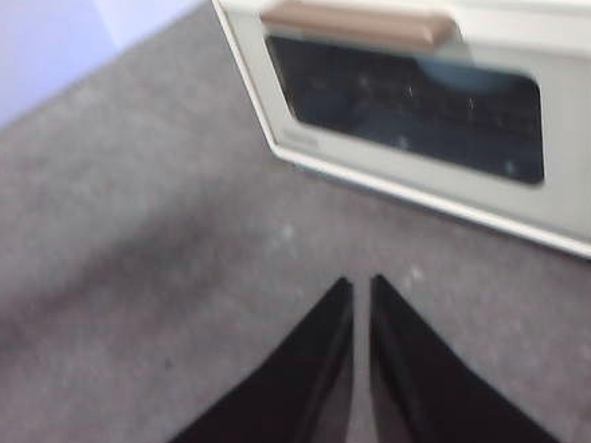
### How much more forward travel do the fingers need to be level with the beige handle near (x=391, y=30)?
approx. 23.8 cm

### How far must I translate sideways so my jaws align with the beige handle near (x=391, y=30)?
right by 1.8 cm

